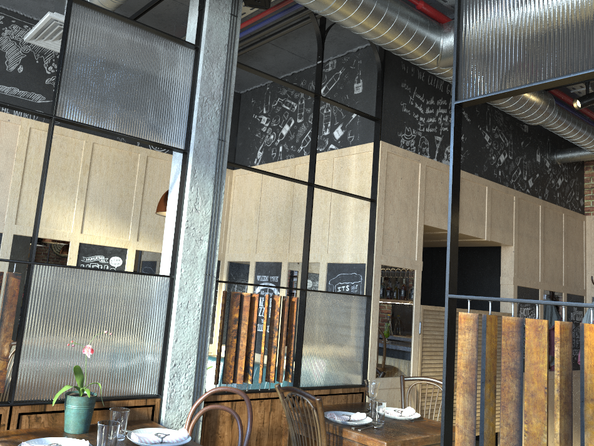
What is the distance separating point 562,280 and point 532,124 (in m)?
2.06

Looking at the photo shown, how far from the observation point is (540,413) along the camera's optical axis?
5.39ft

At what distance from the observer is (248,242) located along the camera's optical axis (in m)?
4.96

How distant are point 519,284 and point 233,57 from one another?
11.7 feet

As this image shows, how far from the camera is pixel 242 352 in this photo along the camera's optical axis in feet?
10.1

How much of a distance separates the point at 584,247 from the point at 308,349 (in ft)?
13.7

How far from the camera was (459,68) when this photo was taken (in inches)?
78.2

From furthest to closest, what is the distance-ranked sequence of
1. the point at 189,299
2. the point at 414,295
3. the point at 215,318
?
the point at 215,318 > the point at 414,295 > the point at 189,299

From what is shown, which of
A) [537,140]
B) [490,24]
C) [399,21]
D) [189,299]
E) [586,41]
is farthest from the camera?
[537,140]

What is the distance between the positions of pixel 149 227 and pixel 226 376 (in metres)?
2.02

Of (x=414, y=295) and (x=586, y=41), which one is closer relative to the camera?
(x=586, y=41)

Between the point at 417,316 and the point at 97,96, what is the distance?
2763 millimetres

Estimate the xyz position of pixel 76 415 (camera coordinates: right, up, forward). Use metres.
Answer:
(-0.93, -0.81, 2.28)

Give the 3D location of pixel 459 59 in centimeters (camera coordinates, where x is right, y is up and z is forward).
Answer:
(57, 58, 199)

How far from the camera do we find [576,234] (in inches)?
244

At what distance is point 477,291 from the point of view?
21.4ft

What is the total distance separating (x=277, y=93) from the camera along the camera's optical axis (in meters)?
5.00

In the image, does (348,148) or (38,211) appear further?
(348,148)

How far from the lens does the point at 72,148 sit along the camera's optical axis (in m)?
4.21

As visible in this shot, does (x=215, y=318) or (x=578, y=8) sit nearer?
(x=578, y=8)

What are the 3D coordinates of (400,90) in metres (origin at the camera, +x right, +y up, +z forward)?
(0.78, 1.00, 4.22)

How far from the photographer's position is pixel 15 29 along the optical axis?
396 centimetres

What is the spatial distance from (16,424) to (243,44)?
2922mm
